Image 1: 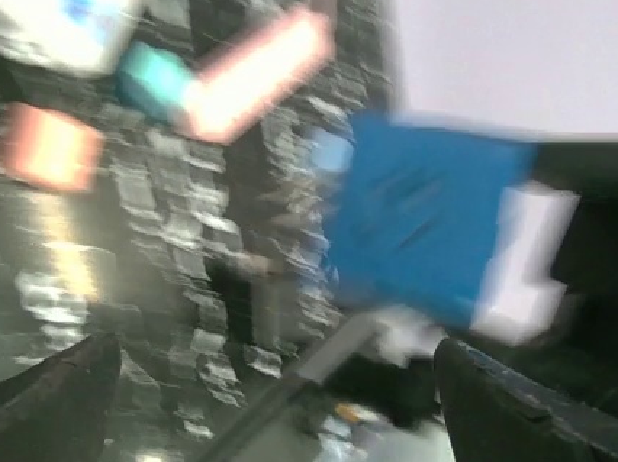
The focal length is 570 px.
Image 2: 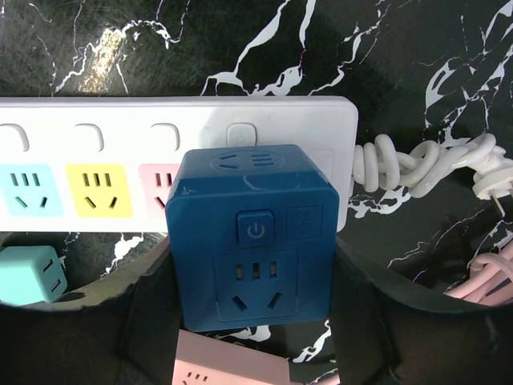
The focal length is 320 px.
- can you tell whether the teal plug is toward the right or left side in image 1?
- left
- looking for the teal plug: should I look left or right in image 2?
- left
